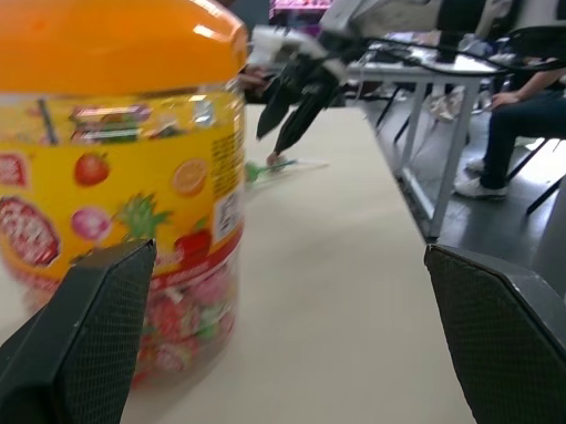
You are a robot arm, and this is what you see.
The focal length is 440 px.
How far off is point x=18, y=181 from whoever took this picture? I'd estimate 15.2 centimeters.
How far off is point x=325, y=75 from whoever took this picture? I'd estimate 42.9 centimeters.
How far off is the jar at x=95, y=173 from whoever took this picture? I'd estimate 15.0 centimeters.
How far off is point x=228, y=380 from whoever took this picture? I'd estimate 22.7 centimeters.
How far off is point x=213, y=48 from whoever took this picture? I'd estimate 16.4 centimeters.
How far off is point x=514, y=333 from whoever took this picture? I'd estimate 6.9 centimeters.
